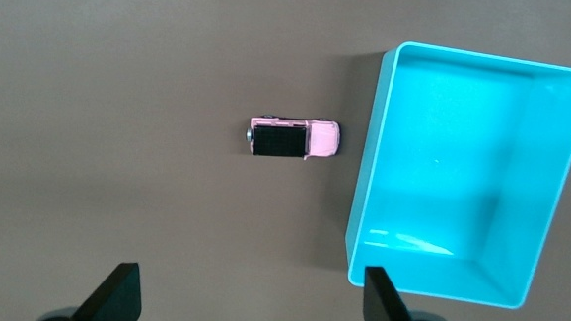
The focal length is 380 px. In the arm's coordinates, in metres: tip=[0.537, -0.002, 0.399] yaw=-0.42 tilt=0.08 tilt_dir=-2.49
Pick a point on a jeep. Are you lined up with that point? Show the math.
Jeep: at (292, 138)
Going straight down, the gripper lands at: (280, 129)
Error right in the image ≈ 0.017 m
Error up in the image ≈ -0.013 m
Image right, in the arm's axes = (cos(yaw), sin(yaw)) = (cos(-0.42), sin(-0.42)) = (0.913, -0.408)
Image up, in the arm's axes = (-sin(yaw), cos(yaw)) = (0.408, 0.913)
Move = error right * image right + error up * image up = 0.017 * (0.913, -0.408) + (-0.013) * (0.408, 0.913) = (0.010, -0.019) m
New position = tip + move = (0.537, -0.002) + (0.010, -0.019) = (0.547, -0.021) m
Length of the move = sqrt(0.010^2 + (-0.019)^2) = 0.021 m
Lined up (within 0.02 m)? 0.021 >= 0.02, so no
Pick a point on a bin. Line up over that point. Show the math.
Bin: at (366, 182)
Going straight down, the gripper lands at: (280, 129)
Error right in the image ≈ 0.108 m
Error up in the image ≈ -0.059 m
Image right, in the arm's axes = (cos(yaw), sin(yaw)) = (cos(-0.42), sin(-0.42)) = (0.913, -0.408)
Image up, in the arm's axes = (-sin(yaw), cos(yaw)) = (0.408, 0.913)
Move = error right * image right + error up * image up = 0.108 * (0.913, -0.408) + (-0.059) * (0.408, 0.913) = (0.075, -0.098) m
New position = tip + move = (0.537, -0.002) + (0.075, -0.098) = (0.612, -0.100) m
Length of the move = sqrt(0.075^2 + (-0.098)^2) = 0.123 m
Lined up before moving (within 0.02 m)? 0.123 >= 0.02, so no
